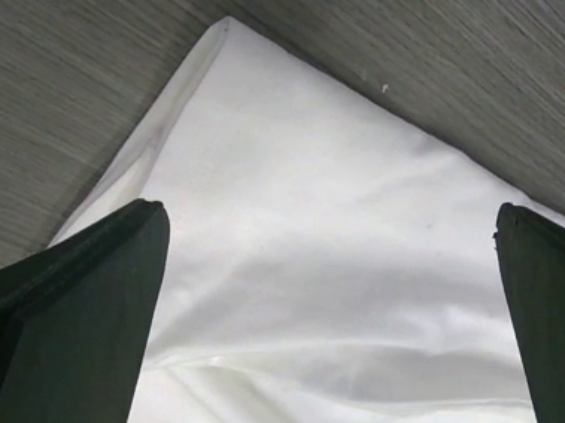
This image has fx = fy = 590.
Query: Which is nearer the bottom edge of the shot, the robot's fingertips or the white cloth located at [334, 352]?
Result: the white cloth located at [334, 352]
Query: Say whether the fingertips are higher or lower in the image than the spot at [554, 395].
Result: higher
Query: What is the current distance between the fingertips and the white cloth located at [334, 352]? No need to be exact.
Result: 14 cm
